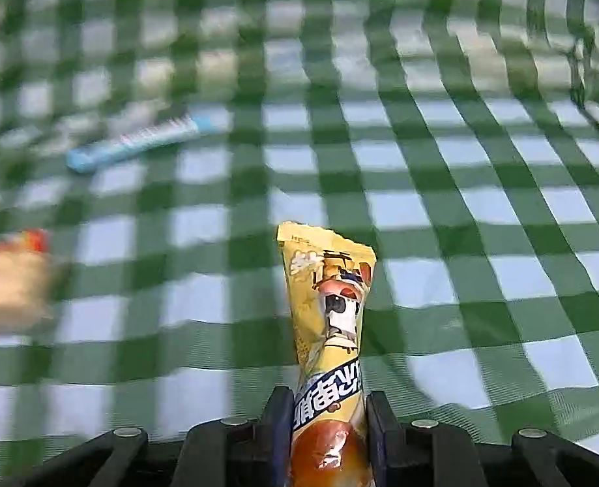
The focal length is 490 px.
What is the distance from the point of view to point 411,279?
0.237m

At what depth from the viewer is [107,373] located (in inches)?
8.04

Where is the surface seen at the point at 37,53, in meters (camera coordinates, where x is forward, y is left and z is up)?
(0.398, 0.254, 0.187)

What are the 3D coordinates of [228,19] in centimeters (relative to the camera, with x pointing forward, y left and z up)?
(41.7, 6.8, 20.8)

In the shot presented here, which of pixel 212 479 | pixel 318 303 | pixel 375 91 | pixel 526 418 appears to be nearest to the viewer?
pixel 212 479

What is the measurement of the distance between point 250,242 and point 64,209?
13.3 cm

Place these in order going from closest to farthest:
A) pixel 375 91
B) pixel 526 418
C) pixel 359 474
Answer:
pixel 359 474
pixel 526 418
pixel 375 91

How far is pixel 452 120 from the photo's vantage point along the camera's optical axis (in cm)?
35.2

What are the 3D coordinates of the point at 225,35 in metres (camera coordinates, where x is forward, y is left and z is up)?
(0.416, 0.069, 0.190)

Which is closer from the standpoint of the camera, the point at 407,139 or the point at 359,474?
the point at 359,474

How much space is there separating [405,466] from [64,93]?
1.445 ft

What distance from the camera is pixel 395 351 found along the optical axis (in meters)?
0.205

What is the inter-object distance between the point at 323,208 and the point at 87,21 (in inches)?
12.41

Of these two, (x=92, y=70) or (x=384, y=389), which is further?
(x=92, y=70)

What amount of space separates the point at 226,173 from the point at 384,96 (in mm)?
156

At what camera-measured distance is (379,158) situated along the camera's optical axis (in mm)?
315

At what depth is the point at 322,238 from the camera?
0.514 ft

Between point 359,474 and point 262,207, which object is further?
point 262,207

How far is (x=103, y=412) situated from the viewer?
0.189 meters

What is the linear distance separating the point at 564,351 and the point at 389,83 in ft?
0.888

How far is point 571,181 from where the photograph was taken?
11.63 inches

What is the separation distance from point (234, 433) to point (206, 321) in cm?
13.6

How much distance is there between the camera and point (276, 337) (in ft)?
0.704
